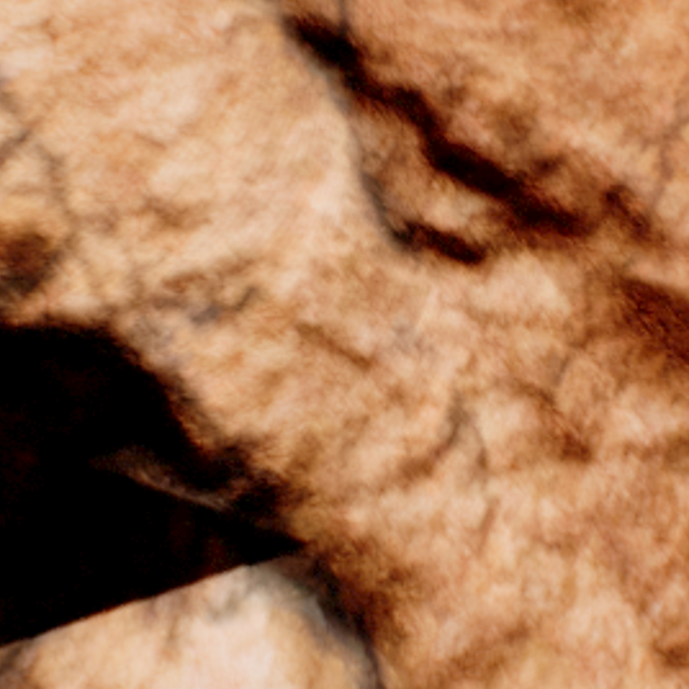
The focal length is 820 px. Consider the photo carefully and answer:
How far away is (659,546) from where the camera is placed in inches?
142

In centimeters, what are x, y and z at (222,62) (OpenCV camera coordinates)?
(-48, -114, 328)

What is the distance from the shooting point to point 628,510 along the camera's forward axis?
357cm

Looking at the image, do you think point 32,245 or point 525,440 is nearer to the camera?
point 32,245

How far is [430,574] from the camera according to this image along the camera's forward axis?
314 cm

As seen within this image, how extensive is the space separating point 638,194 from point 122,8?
95.9 inches

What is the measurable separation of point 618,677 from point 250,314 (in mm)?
2091

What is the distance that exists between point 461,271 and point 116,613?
1.87 meters

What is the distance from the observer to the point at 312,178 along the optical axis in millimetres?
3306

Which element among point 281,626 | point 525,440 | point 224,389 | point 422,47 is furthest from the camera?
point 422,47

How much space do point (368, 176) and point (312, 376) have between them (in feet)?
2.97

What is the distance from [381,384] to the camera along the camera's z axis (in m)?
3.23

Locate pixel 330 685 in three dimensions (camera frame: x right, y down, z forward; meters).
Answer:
(-0.04, 1.08, 2.69)

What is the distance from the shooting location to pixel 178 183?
3.11 meters

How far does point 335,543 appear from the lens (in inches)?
119

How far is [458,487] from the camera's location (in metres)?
3.27

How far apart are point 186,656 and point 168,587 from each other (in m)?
0.30

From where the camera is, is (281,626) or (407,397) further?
(407,397)

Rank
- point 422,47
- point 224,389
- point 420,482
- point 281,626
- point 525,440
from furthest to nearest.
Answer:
point 422,47 > point 525,440 > point 420,482 > point 224,389 > point 281,626

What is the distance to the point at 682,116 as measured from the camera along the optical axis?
3937mm

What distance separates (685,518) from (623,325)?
2.99ft

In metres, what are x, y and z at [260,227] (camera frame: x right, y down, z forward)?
(-0.32, -0.46, 3.18)

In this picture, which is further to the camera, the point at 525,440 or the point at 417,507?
the point at 525,440
